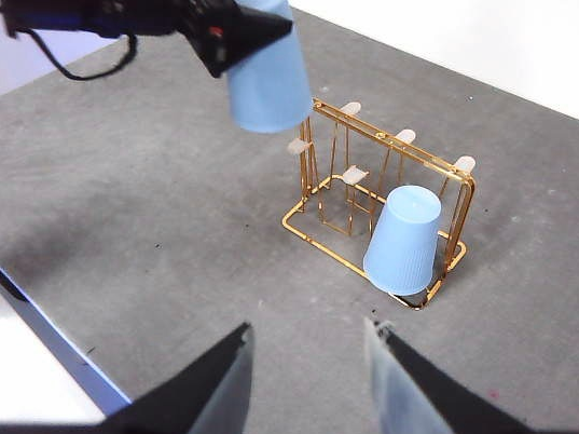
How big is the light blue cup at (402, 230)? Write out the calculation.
Actual size ≈ 12.4 cm
Endpoints: (394, 294), (409, 186)
Size in the image = √((409 - 394)² + (294 - 186)²) = 109 px
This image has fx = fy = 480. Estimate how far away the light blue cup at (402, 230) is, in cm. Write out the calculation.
Depth = focal length · actual size / size in the image = 480 · 12.4 / 109 = 54.6 cm
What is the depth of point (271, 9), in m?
0.383
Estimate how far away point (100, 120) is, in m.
0.801
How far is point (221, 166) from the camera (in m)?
0.737
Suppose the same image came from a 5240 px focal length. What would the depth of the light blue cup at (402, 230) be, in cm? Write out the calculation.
Depth = focal length · actual size / size in the image = 5240 · 12.4 / 109 = 596.1 cm
